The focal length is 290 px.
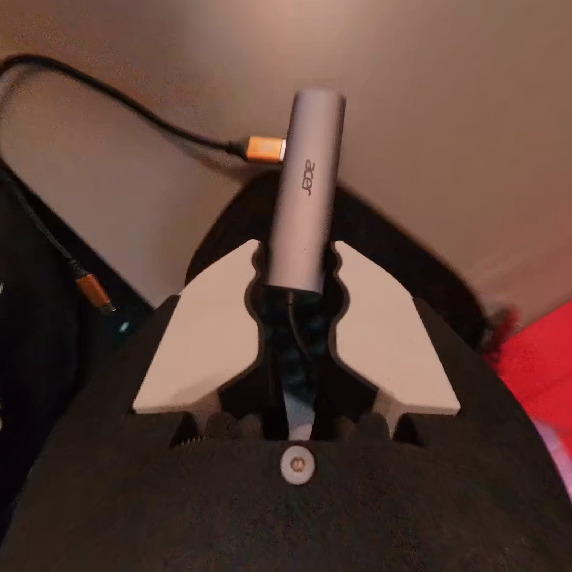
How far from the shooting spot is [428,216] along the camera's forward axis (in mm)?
179

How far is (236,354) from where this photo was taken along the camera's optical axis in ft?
0.251

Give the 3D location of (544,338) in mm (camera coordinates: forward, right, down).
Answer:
(176, 160, 31)

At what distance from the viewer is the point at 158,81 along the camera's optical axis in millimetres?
158

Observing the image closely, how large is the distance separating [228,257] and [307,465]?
3.07 inches

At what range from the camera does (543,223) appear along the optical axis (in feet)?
0.592

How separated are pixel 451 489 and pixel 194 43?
0.695 ft

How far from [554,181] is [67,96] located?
29.5 centimetres

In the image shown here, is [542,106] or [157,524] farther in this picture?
[542,106]

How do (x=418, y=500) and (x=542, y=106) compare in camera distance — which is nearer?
(x=418, y=500)

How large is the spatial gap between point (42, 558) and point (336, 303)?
0.276 feet

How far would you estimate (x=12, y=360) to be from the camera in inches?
7.99

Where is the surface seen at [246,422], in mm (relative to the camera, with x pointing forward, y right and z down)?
(127, -16, 55)

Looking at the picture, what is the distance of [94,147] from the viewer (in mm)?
166

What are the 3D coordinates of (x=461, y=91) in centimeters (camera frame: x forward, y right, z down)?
(16.1, 10.5, -11.6)

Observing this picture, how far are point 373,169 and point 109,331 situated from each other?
239 millimetres

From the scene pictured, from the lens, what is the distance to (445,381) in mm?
69

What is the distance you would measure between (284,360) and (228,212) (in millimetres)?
94

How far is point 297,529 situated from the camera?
1.80 inches

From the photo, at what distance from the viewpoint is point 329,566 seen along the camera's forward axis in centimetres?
4.3

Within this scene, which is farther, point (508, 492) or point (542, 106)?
point (542, 106)
